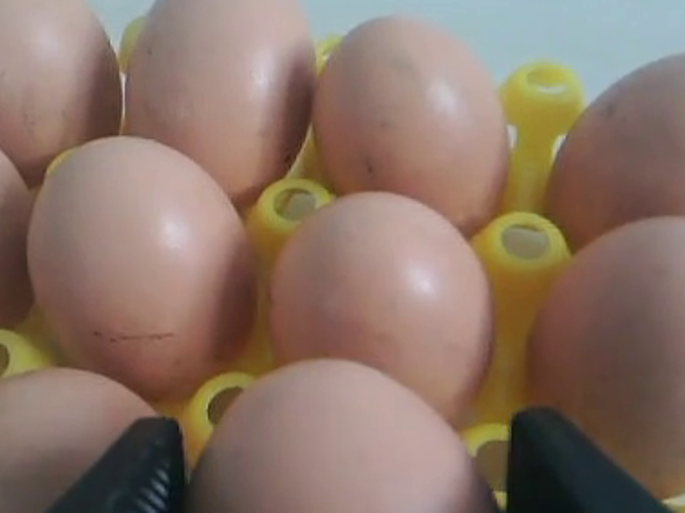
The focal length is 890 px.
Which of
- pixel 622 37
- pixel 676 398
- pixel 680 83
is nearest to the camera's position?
pixel 676 398

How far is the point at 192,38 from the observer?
0.608ft

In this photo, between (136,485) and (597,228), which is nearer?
(136,485)

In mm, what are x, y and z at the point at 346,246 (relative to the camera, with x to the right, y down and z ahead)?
(1, -2, 152)

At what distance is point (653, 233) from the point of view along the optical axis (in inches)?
5.96

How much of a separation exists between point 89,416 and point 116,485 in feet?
0.153

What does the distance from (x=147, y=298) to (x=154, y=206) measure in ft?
0.055

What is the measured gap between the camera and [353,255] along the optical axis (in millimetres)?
151

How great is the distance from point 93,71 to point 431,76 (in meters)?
0.080

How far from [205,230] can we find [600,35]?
0.550 feet

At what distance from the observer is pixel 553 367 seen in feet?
0.516

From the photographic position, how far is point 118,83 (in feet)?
0.695

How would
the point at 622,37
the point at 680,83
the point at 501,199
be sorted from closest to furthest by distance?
the point at 680,83
the point at 501,199
the point at 622,37

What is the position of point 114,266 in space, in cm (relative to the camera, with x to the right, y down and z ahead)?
(-4.0, 0.2, 15.6)

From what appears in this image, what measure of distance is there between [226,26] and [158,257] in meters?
0.057

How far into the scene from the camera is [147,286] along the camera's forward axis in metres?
0.157

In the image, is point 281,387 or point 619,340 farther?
point 619,340

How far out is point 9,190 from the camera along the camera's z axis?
0.179 m

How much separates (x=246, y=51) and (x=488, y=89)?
2.03 inches

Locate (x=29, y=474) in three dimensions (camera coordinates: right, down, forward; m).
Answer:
(-0.046, 0.032, 0.133)

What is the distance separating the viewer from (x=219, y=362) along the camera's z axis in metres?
0.171

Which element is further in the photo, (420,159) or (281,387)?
(420,159)

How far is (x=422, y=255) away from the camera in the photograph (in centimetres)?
15.2
